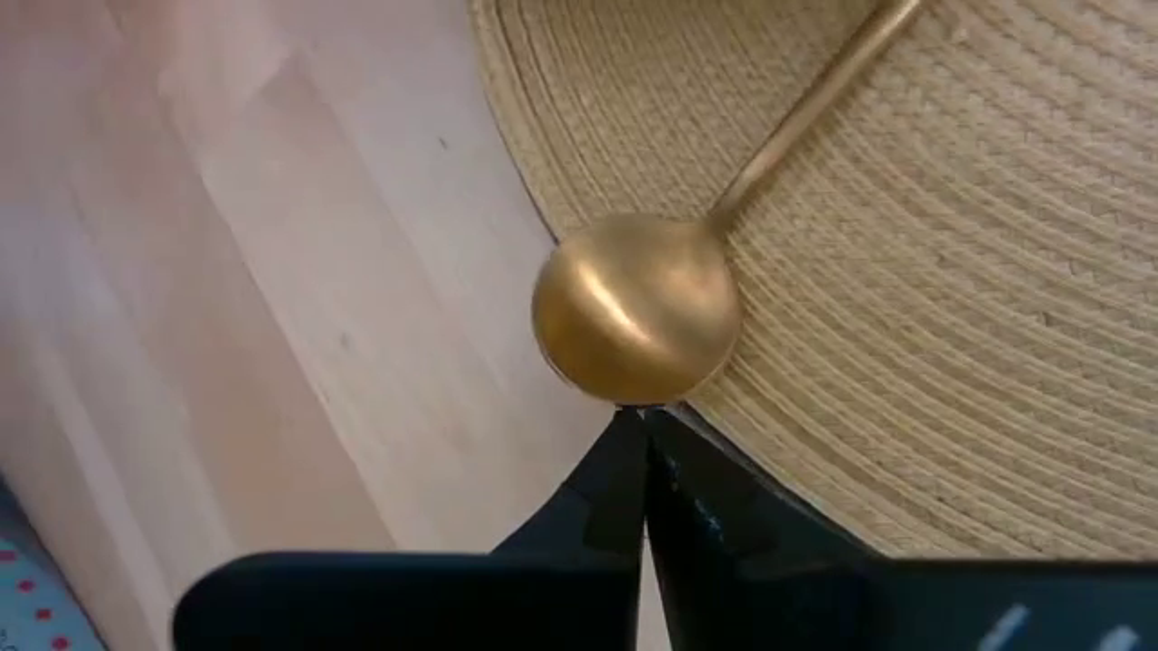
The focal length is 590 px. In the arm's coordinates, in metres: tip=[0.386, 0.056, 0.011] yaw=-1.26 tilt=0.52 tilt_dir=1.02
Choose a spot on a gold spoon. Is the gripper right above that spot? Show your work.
Gold spoon: at (637, 311)
Spot straight below the gripper: (660, 423)
Error right in the picture ≈ 0.001 m
Error up in the picture ≈ 0.023 m
Picture right, in the arm's axes = (cos(yaw), sin(yaw)) = (cos(-1.26), sin(-1.26)) = (0.306, -0.952)
Picture up, in the arm's axes = (-sin(yaw), cos(yaw)) = (0.952, 0.306)
Move = error right · picture right + error up · picture up = 0.001 · (0.306, -0.952) + 0.023 · (0.952, 0.306) = (0.022, 0.006) m
Goal = tip + move = (0.386, 0.056) + (0.022, 0.006) = (0.408, 0.062) m
Distance to move = √(0.022² + 0.006²) = 0.023 m
Lined up (within 0.02 m)? 0.023 ≥ 0.02, so no
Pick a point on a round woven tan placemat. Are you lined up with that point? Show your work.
Round woven tan placemat: at (941, 310)
Spot straight below the gripper: (660, 423)
Error right in the picture ≈ 0.054 m
Error up in the picture ≈ 0.023 m
Picture right, in the arm's axes = (cos(yaw), sin(yaw)) = (cos(-1.26), sin(-1.26)) = (0.306, -0.952)
Picture up, in the arm's axes = (-sin(yaw), cos(yaw)) = (0.952, 0.306)
Move = error right · picture right + error up · picture up = 0.054 · (0.306, -0.952) + 0.023 · (0.952, 0.306) = (0.038, -0.044) m
Goal = tip + move = (0.386, 0.056) + (0.038, -0.044) = (0.424, 0.012) m
Distance to move = √(0.038² + (-0.044)²) = 0.058 m
Lined up (within 0.02 m)? 0.058 ≥ 0.02, so no
